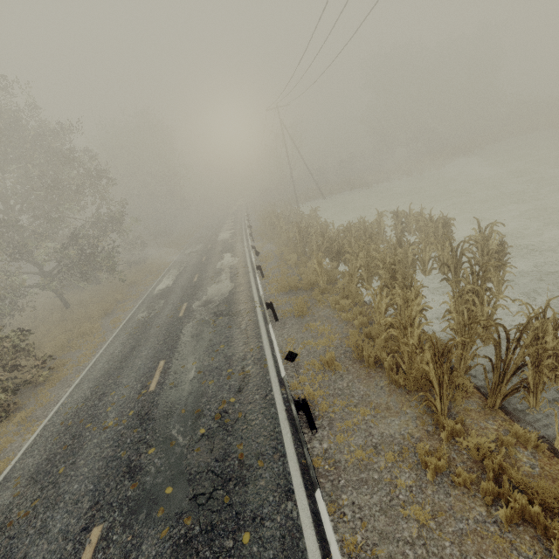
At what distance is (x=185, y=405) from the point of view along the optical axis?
728cm

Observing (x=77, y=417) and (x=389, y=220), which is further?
(x=389, y=220)

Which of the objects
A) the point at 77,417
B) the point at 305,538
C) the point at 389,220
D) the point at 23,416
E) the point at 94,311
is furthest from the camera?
the point at 389,220

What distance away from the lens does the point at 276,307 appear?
1153 centimetres

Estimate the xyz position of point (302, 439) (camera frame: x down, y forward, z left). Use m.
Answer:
(2.67, 4.65, -0.38)

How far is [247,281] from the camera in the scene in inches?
594

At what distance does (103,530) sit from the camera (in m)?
4.90

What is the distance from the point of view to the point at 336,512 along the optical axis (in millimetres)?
4352

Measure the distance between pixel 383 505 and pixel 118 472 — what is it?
532cm

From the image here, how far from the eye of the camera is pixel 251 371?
789 centimetres

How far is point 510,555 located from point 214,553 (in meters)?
3.93

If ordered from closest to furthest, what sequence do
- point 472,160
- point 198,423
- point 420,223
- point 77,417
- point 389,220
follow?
point 198,423 < point 77,417 < point 420,223 < point 389,220 < point 472,160

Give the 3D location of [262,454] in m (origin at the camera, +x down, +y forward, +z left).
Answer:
(3.41, 5.45, 0.33)

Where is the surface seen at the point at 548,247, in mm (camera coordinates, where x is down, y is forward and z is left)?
(-1199, 10516, -10138)

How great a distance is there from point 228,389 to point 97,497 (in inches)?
128

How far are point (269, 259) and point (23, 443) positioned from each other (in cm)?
1338

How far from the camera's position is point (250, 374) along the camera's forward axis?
25.6 ft

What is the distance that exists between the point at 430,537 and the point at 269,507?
2340 millimetres

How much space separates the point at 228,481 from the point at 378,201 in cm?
2760

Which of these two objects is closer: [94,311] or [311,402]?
[311,402]

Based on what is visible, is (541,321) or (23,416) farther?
(23,416)

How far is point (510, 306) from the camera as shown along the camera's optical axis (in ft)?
26.5
